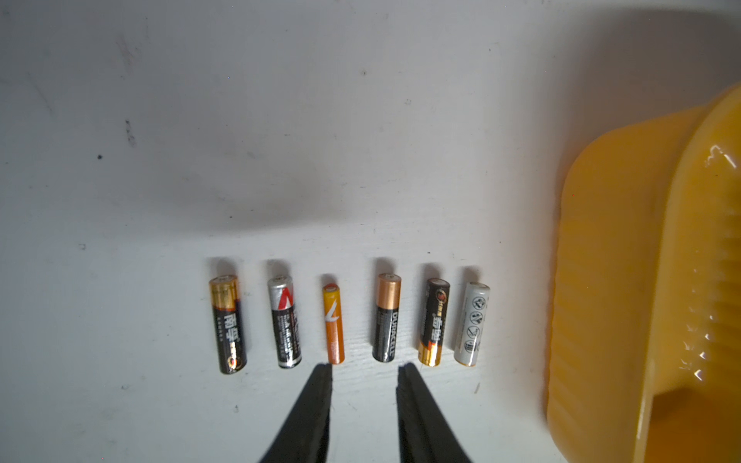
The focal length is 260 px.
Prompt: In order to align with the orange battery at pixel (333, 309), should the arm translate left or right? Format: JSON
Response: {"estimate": "left"}

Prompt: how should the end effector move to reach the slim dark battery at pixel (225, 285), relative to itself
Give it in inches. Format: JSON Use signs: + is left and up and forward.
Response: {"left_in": 2.9, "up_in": 0.1, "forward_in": 1.8}

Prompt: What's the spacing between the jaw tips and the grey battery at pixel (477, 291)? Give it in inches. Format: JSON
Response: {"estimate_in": 3.6}

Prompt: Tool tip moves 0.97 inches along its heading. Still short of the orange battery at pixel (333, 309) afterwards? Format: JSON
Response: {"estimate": true}

